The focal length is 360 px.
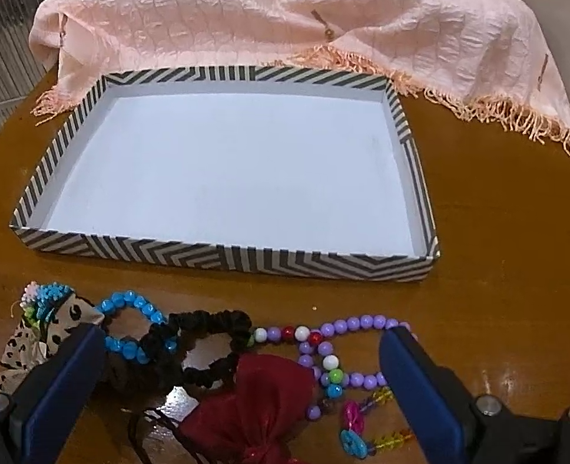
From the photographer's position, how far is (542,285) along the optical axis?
0.25 metres

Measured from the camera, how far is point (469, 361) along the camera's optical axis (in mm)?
220

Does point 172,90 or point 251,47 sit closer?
point 172,90

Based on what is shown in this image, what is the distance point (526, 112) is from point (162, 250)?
1.445 feet

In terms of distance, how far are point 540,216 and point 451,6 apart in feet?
0.81

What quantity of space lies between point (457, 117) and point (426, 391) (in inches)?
15.00

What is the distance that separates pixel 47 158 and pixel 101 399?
22.3 cm

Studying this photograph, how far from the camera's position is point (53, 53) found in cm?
45.8

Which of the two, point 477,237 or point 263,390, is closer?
point 263,390

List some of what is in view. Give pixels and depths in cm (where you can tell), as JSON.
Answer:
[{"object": "striped tray", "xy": [221, 258], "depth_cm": 23.8}, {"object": "blue bead bracelet", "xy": [129, 302]}, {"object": "black scrunchie", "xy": [209, 326], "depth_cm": 22.6}, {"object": "red bow", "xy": [268, 432], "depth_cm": 17.9}]

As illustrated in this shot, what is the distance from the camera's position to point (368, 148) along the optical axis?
33.4 centimetres

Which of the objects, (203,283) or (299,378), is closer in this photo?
(299,378)

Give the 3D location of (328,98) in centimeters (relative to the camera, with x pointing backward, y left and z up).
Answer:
(-37.8, -5.1, 14.6)

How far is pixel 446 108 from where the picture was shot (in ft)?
1.26

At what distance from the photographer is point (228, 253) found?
0.760 feet

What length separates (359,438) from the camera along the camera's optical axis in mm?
178

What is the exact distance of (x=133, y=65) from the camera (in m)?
0.43

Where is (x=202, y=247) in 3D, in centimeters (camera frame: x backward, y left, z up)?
(-22.7, 5.3, -1.0)
